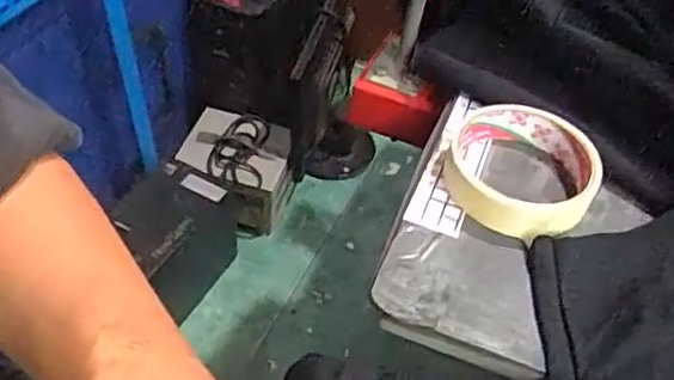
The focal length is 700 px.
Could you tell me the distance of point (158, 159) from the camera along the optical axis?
1323 millimetres

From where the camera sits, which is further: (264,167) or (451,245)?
(264,167)

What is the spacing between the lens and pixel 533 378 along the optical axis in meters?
0.343

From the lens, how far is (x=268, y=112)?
1.549 metres

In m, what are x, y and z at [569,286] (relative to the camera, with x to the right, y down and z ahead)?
(0.121, 0.050, 0.366)

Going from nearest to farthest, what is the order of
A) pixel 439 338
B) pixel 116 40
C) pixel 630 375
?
pixel 630 375 → pixel 439 338 → pixel 116 40

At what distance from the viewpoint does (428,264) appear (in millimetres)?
378

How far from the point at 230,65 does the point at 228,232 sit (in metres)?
0.363

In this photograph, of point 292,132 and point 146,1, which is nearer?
point 146,1

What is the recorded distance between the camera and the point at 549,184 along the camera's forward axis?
43.3 cm

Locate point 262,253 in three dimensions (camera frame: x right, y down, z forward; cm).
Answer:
(-16.1, 13.7, 150.4)

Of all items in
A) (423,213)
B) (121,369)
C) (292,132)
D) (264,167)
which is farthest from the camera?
(292,132)

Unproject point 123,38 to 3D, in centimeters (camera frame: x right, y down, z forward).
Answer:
(-34.9, -24.7, 114.5)

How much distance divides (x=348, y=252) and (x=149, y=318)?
4.057ft

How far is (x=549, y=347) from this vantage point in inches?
13.62

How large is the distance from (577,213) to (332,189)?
122.5 cm

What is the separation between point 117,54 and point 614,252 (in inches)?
38.23

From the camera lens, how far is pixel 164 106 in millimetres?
1367

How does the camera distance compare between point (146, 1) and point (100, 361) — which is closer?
point (100, 361)

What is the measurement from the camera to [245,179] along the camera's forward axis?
142.3cm

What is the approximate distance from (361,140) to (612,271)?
1292 millimetres

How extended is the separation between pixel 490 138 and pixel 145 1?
114.4 cm

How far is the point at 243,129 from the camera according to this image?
150.3cm
